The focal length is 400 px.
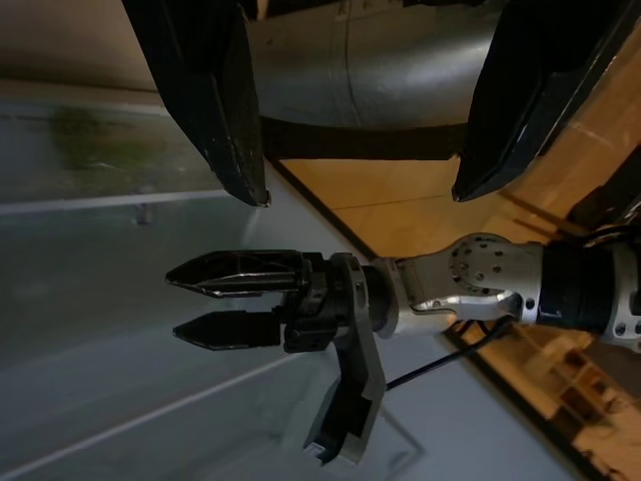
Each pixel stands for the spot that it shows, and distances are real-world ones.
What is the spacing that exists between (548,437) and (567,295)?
167 mm

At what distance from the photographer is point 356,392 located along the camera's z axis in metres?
0.246

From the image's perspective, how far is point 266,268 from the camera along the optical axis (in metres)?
0.253

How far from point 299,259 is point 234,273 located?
1.83 inches

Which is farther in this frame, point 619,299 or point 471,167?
point 619,299

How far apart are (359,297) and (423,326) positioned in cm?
6.0

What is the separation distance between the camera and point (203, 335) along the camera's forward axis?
0.287m

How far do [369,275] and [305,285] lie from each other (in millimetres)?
72

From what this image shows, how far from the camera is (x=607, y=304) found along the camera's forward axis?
9.93 inches

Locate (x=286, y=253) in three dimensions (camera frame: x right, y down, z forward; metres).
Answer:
(-0.023, 0.001, 0.270)

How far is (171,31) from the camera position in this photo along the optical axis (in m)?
0.060

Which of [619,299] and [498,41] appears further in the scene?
[619,299]

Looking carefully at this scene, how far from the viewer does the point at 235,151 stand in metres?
0.082

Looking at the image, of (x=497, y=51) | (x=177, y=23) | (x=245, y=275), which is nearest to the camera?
(x=177, y=23)

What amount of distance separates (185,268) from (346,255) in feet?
0.376

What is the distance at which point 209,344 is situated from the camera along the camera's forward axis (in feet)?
0.932

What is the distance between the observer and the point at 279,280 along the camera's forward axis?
252 mm

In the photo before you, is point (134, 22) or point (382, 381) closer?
point (134, 22)

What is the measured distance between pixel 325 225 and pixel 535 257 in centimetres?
27.0

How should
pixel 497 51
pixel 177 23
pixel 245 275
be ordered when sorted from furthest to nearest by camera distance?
pixel 245 275, pixel 497 51, pixel 177 23

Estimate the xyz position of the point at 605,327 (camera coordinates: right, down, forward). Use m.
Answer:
(0.185, 0.049, 0.255)

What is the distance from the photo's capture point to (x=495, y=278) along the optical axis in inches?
11.17

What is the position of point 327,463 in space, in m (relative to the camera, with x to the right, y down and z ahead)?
(0.004, 0.122, 0.228)
